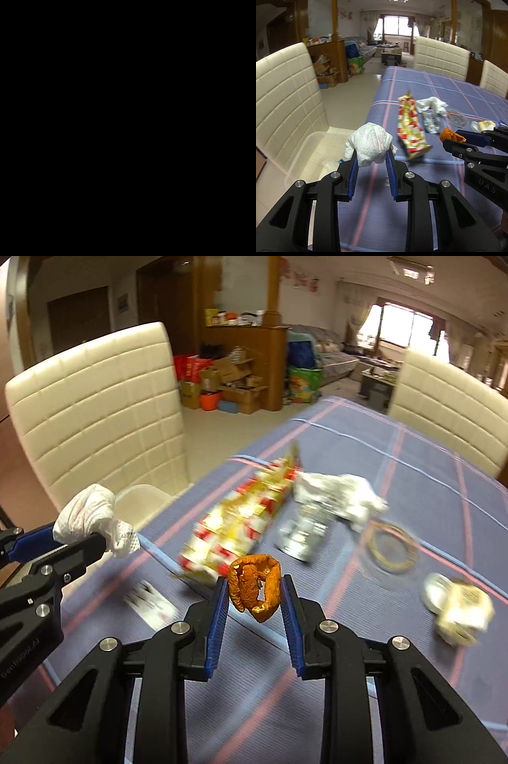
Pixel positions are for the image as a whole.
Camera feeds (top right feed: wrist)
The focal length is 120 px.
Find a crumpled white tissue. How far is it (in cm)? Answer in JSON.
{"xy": [370, 144], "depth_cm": 11.2}
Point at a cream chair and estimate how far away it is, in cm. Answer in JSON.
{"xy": [276, 101], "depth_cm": 31.2}
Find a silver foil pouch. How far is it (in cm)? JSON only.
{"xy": [430, 122], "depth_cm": 24.5}
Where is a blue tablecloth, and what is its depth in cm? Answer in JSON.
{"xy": [440, 93], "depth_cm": 37.7}
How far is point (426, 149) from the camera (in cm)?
17.0
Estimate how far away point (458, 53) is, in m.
0.53
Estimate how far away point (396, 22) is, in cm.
401.1
